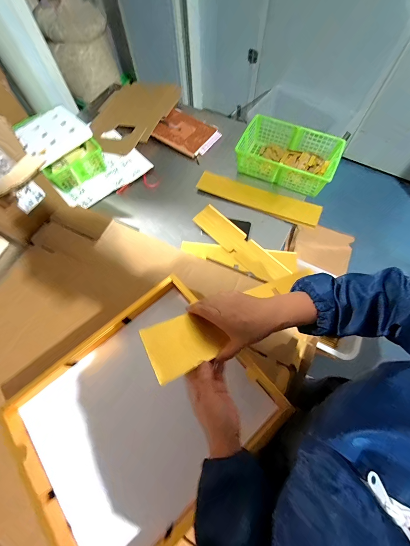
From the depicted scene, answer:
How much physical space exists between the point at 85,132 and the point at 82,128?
0.020 m

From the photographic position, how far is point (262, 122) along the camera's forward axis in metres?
0.885

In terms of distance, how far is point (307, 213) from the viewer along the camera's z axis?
823 millimetres

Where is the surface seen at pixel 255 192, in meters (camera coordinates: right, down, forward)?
(0.178, -0.280, 0.839)

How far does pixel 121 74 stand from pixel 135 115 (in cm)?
149.5

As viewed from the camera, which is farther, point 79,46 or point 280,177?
point 79,46

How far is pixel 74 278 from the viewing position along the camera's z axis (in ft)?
2.263

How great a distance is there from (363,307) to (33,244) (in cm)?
85.9

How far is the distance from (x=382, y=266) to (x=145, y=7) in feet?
7.865

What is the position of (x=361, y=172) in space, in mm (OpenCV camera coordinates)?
(1075, -694, 1650)

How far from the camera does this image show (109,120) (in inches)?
41.99

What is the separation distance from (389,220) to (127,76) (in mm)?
2366

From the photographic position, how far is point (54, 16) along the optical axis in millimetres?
1571

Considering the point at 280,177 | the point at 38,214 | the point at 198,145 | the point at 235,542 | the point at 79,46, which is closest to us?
the point at 235,542

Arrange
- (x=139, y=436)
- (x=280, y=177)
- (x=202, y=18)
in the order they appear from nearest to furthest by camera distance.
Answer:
(x=139, y=436) < (x=280, y=177) < (x=202, y=18)

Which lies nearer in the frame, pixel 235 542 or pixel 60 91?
pixel 235 542

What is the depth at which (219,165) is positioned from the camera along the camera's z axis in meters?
0.980

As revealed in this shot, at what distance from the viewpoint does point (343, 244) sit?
4.976 ft

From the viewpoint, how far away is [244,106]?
1859 mm

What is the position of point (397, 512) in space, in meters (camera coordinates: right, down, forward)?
(0.131, 0.163, 0.163)

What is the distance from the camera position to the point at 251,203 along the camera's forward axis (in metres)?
0.837

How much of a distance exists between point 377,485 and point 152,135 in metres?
1.099
